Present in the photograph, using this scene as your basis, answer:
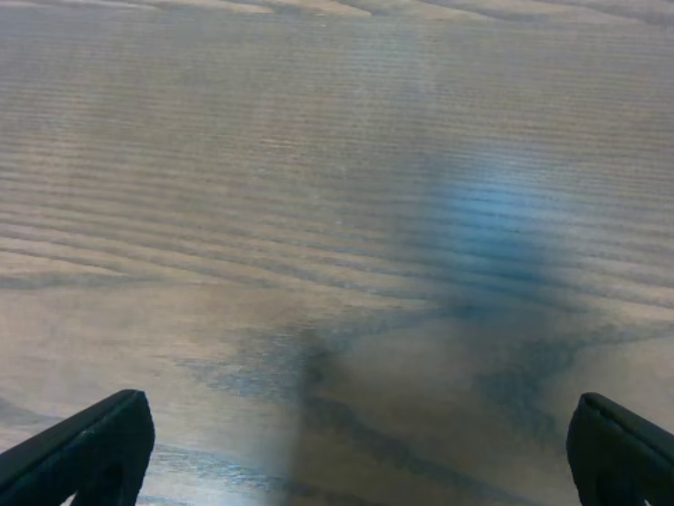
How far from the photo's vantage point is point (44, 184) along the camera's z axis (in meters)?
0.24

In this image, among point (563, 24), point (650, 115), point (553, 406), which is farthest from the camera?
point (563, 24)

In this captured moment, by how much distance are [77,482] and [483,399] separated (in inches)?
5.65

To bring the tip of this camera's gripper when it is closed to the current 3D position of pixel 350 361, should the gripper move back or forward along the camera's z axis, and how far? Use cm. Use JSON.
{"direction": "forward", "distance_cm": 9.2}

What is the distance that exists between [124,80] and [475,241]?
0.714 ft

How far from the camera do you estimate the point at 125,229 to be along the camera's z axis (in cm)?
22.4

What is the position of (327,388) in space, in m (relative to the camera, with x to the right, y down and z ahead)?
(-0.004, 0.054, 0.183)

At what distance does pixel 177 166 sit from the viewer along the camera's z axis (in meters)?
0.24

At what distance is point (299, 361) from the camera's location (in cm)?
18.9

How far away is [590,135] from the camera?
225mm

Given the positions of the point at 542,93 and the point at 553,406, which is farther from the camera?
the point at 542,93

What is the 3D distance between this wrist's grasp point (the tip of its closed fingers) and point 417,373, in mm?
94

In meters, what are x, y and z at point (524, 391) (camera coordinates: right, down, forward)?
(0.074, 0.055, 0.176)

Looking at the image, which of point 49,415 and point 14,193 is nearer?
point 49,415

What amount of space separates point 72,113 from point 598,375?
0.29 metres

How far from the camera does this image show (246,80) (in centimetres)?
26.0

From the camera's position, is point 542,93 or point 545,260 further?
point 542,93

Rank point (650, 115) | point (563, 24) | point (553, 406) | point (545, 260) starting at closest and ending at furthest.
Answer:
point (553, 406) → point (545, 260) → point (650, 115) → point (563, 24)

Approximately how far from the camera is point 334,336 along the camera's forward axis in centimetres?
19.2

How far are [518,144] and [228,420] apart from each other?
18.7 cm

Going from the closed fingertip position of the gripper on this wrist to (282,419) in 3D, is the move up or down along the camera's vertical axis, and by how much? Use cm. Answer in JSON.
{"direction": "down", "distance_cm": 3.1}

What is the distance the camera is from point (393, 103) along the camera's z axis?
244 millimetres

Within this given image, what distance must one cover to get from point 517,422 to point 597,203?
110 millimetres

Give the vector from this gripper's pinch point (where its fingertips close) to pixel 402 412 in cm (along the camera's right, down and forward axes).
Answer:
(2.2, 2.8, 8.2)

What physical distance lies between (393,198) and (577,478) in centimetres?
14.9

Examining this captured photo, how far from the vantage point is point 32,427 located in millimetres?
187

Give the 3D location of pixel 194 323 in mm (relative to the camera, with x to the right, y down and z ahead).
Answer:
(-62, 31, 200)
